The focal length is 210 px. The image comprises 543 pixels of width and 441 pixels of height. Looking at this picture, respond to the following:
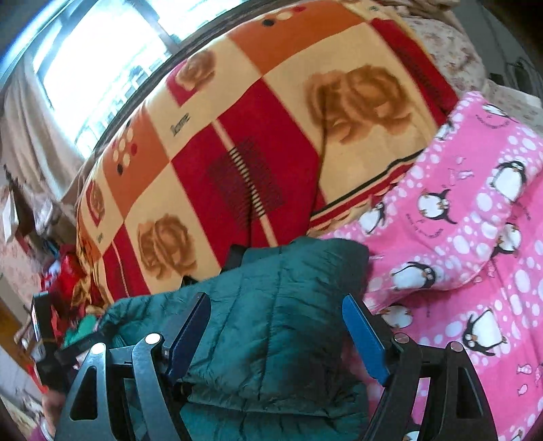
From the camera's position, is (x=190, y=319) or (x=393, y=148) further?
(x=393, y=148)

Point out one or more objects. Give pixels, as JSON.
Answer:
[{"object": "jacket", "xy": [272, 305]}, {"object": "pink blanket", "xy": [475, 254]}, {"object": "bright window", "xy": [102, 58]}]

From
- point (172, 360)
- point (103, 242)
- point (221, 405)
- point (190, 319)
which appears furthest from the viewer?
point (103, 242)

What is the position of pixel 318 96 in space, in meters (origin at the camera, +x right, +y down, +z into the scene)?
(0.078, -0.248, 0.295)

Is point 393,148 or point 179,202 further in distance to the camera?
point 179,202

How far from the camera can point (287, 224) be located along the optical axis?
34.3cm

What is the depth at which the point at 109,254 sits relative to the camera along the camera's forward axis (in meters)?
0.56

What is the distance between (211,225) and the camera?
0.39m

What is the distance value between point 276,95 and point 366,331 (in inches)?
14.68

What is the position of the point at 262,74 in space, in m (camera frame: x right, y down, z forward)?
(-0.020, -0.305, 0.296)

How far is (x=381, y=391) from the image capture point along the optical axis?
0.13m

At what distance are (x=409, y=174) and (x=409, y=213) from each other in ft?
0.18

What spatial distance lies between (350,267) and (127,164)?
0.56 meters

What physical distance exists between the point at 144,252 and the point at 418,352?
56.4 cm

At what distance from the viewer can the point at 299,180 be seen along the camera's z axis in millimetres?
327

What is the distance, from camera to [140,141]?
1.312 feet

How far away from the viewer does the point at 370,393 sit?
13.7 centimetres

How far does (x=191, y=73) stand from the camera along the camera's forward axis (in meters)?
0.33
